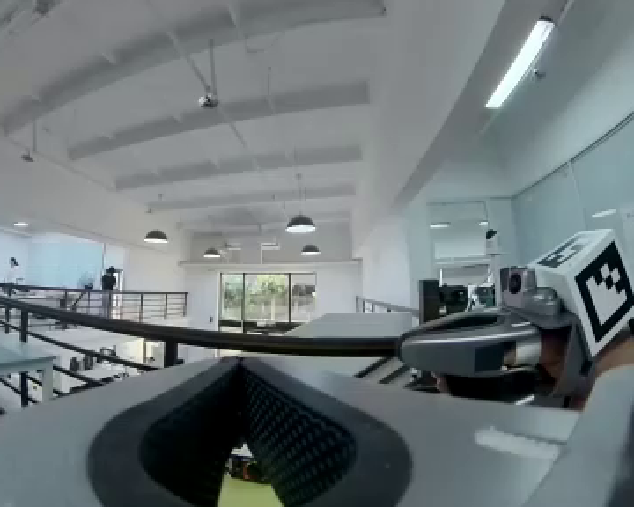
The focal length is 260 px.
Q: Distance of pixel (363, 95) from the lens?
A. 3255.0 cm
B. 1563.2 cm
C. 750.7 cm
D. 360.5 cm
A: D. 360.5 cm
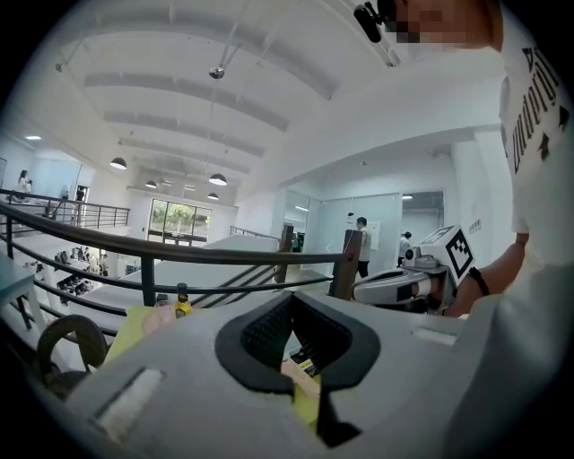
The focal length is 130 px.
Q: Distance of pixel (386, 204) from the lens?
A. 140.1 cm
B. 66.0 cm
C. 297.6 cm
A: C. 297.6 cm
